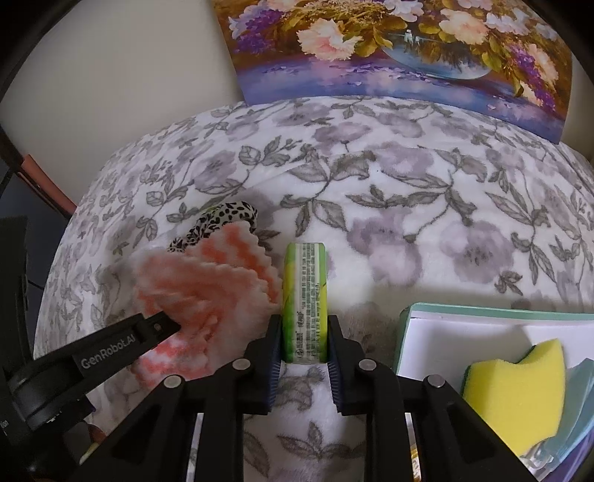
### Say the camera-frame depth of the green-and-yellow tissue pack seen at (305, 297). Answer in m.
It's about 0.109 m away.

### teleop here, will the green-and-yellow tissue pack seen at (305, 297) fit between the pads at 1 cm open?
No.

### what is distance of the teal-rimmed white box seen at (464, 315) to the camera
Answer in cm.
The depth is 11.2 cm.

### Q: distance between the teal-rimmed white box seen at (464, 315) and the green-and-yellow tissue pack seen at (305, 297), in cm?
About 10.0 cm, straight-line.

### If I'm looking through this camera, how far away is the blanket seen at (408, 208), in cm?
17.0 cm or so.

